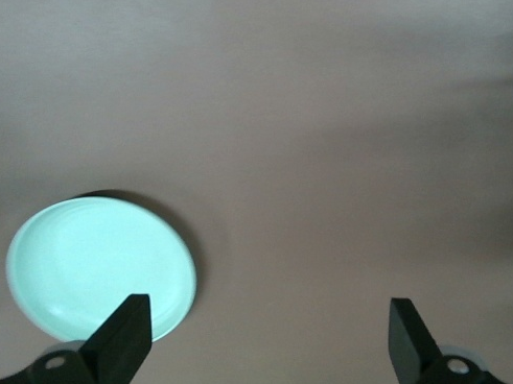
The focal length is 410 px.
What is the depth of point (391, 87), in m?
0.425
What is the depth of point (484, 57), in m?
0.422
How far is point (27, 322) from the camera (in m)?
0.491
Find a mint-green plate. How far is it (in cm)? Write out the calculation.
Location: (88, 252)
Opposite edges: (6, 268), (193, 268)
Apparent span = 193 - 6 = 187 px
True span ≈ 20.2 cm
Distance = focal length · true span / apparent span = 410 · 20.2 / 187 = 44.3 cm
